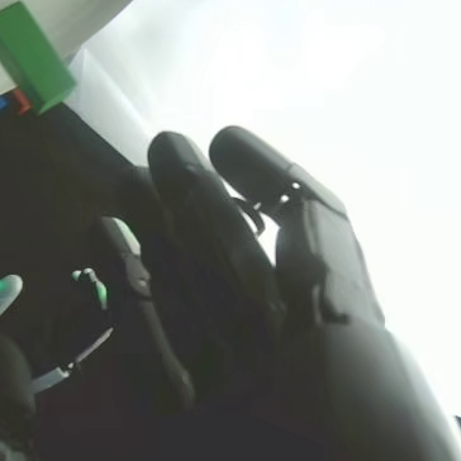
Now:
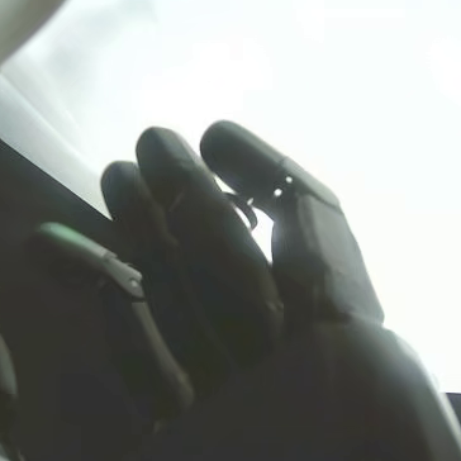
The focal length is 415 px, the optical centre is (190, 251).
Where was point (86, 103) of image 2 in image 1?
[170, 82]
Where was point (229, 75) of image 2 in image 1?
[336, 56]
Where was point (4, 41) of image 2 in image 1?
[90, 13]
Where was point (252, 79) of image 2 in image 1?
[363, 61]
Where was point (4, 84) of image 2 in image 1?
[88, 59]
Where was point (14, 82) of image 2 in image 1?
[99, 58]
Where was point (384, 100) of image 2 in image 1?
out of view
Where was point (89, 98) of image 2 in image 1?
[173, 77]
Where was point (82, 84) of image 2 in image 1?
[168, 62]
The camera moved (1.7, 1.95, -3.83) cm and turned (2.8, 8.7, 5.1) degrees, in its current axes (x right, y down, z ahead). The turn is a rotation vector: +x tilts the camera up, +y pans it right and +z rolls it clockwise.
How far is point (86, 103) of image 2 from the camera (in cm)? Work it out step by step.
Same point in image 1: (170, 82)
Lens distortion: small
Corrected for the turn = (170, 82) rotated by (-2.8, -8.7, -5.1) degrees = (93, 107)
Parallax in x = 93 - 86 = 7 px, too small to triangulate
Estimated depth ≈ 52.4 cm
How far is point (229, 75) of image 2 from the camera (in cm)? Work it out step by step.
Same point in image 1: (336, 56)
Lens distortion: small
Corrected for the turn = (336, 56) rotated by (-2.8, -8.7, -5.1) degrees = (250, 78)
Parallax in x = 250 - 229 = 21 px
Pixels from centre = 250 - 190 = 60 px
Depth = (focal length * move right - pixels from centre * move ahead) / parallax = (415 * 1.7 - 60 * (-3.83)) / 21 = (705.5 - (-229.8)) / 21 = 935.3 / 21 = 44.5 cm
